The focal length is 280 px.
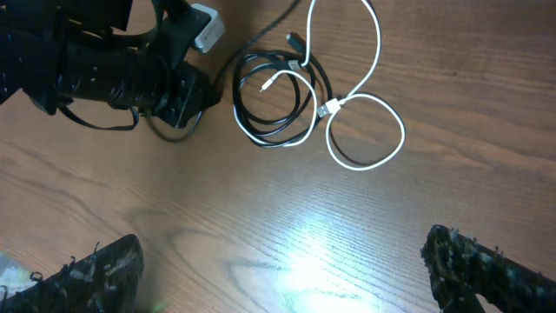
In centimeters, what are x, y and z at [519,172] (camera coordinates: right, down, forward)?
(23.0, 1.7, 26.4)

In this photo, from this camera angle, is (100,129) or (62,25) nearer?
(62,25)

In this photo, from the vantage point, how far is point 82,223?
53.6 centimetres

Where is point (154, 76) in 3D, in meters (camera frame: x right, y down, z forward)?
(-0.120, -0.078, 0.278)

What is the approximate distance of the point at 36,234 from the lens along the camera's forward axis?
60.3 centimetres

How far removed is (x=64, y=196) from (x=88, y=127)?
0.16 m

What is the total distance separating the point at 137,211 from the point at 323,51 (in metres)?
0.39

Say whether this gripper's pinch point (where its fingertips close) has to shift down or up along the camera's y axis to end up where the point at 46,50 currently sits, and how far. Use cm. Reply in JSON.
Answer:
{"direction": "up", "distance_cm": 10.7}

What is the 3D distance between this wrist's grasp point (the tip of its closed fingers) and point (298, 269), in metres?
0.29

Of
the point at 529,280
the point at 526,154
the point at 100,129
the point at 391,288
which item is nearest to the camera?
the point at 529,280

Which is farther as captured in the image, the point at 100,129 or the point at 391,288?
the point at 100,129

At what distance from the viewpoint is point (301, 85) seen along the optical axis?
0.35 meters

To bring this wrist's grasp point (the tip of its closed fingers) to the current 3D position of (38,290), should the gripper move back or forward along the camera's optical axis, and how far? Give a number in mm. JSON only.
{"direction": "back", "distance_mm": 36}

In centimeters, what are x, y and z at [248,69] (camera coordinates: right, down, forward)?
(-3.6, -11.4, 37.9)

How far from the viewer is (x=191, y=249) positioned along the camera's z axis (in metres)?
0.43

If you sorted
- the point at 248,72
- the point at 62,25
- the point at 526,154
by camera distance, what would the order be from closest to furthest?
the point at 62,25 → the point at 526,154 → the point at 248,72

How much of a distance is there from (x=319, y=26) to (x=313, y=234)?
253mm

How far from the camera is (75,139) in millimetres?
539

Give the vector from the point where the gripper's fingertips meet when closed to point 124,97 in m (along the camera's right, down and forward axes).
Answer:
(-0.140, -0.088, 0.166)

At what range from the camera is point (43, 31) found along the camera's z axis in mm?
195

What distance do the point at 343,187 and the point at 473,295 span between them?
26.0 cm

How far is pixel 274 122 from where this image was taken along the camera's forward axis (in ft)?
1.20

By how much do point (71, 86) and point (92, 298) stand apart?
0.21m

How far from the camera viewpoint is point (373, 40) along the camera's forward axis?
314 millimetres

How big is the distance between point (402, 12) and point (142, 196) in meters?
0.45

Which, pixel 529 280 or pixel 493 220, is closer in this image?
pixel 529 280

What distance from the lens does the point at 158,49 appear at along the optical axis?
11.52 inches
